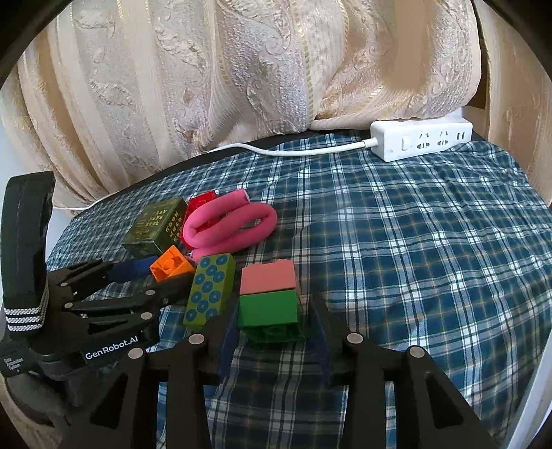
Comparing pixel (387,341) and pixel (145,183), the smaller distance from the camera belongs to pixel (387,341).
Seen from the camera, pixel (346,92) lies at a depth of 24 centimeters.
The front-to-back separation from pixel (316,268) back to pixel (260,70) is 4 centimeters.
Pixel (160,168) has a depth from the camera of 40 centimeters.
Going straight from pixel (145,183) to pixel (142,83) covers 22 centimeters.
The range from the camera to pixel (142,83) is 24 centimeters.
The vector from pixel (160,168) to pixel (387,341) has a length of 49 centimeters.
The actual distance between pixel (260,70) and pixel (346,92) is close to 13 centimeters.
